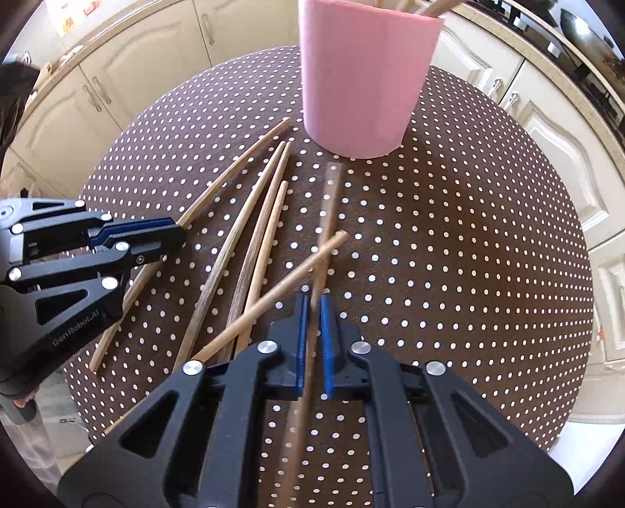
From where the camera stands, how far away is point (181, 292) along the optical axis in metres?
0.136

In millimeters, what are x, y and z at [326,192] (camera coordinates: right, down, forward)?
(8, -33, 160)

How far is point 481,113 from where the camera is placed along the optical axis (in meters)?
0.206

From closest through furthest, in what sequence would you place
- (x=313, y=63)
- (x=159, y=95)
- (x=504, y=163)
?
(x=313, y=63)
(x=504, y=163)
(x=159, y=95)

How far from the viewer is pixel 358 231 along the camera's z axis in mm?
151

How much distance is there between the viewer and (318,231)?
150mm

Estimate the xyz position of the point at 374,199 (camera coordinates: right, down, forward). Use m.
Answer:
(0.041, -0.028, 0.159)

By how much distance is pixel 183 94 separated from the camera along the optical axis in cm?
20.8

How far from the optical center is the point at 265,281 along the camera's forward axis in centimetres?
13.8

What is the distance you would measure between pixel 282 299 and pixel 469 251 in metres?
0.133

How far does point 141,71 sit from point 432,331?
98.8 cm

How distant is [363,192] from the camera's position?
161 mm

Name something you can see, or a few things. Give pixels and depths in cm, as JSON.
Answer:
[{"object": "round dotted table", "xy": [449, 253], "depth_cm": 14.6}, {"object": "others", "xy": [274, 296], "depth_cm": 12.9}, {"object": "pink cup", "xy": [367, 74], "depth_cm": 9.7}]

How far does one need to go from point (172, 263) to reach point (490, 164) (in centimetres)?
28.1

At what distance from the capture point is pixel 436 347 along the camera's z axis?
0.126 metres

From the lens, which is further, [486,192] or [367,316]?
[486,192]

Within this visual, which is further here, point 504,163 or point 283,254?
point 504,163

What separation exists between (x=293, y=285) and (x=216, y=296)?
0.048 metres
